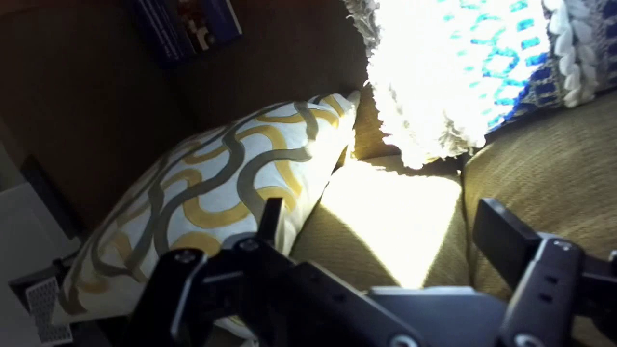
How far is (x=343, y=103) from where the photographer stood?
0.600 metres

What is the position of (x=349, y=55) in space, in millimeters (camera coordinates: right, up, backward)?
(65, 205, -605)

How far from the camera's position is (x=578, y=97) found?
15.59 inches

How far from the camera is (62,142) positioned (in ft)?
2.319

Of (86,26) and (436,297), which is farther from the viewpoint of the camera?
(86,26)

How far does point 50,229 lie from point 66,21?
230.7 cm

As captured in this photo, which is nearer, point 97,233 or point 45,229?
point 97,233

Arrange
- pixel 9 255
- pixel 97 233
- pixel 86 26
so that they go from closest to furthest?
pixel 97 233
pixel 86 26
pixel 9 255

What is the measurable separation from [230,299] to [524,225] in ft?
0.354

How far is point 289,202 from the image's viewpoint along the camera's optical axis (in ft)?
1.477

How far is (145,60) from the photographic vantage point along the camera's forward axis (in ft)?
2.648

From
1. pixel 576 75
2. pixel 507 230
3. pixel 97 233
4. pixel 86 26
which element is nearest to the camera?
pixel 507 230

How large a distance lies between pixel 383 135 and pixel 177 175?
0.357 meters

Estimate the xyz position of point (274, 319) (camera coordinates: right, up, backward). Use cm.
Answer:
(-1.0, -4.0, -9.7)

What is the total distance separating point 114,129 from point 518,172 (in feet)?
2.438

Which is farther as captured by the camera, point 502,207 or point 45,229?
point 45,229

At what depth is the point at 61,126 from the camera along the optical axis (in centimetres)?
70.4

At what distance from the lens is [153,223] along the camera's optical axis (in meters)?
0.438

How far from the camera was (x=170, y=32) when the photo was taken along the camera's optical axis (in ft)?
2.477

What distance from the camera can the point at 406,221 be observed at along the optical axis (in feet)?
1.619

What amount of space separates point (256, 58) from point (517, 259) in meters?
0.650

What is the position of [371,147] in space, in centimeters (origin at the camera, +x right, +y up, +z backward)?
(11.2, 5.1, -66.0)

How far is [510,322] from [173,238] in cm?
39.3
